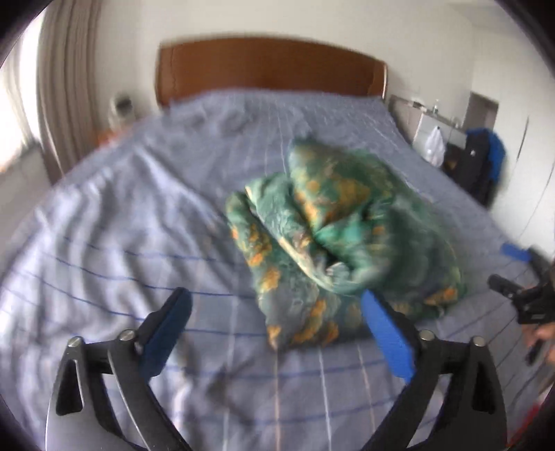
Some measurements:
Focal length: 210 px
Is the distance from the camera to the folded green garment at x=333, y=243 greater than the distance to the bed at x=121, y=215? No
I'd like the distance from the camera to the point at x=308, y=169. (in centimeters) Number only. 18.5
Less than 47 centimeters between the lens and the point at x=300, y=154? Yes
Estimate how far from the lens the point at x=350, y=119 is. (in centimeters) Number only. 119.4
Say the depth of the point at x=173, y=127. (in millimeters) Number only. 757
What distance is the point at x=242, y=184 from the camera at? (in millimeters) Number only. 462
